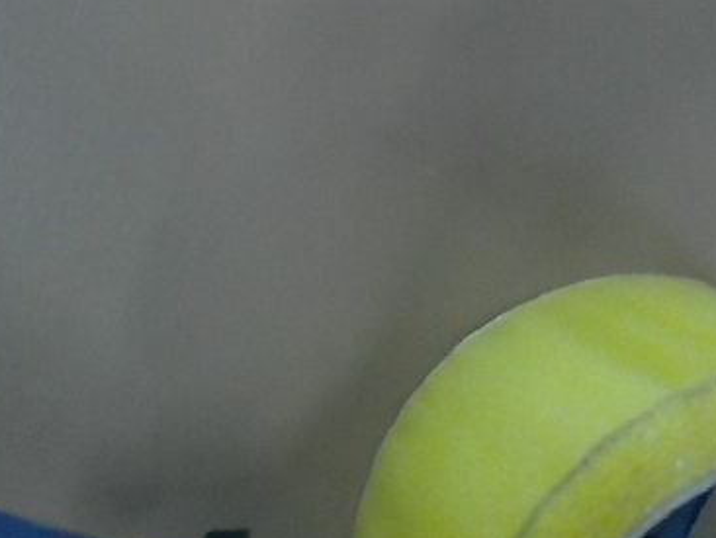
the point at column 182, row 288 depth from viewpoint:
15.6 centimeters
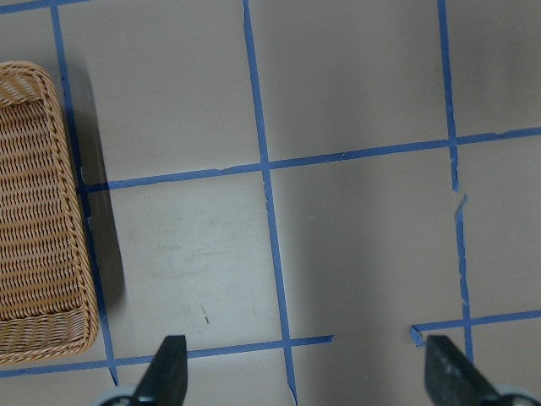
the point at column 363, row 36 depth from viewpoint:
48.7 centimeters
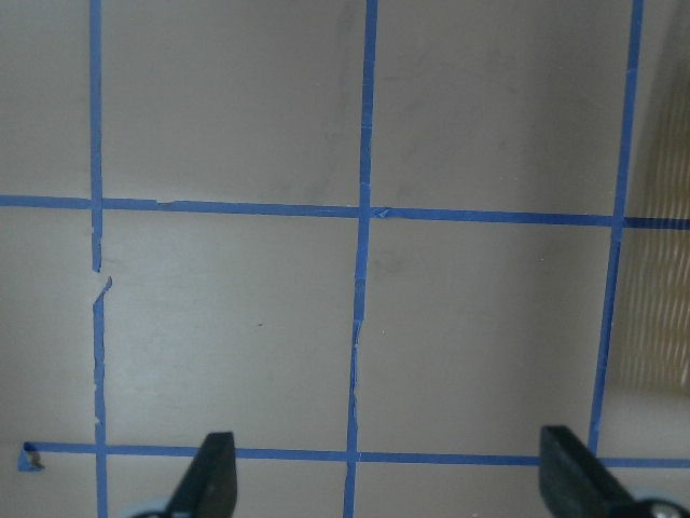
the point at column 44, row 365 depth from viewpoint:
47.7 centimeters
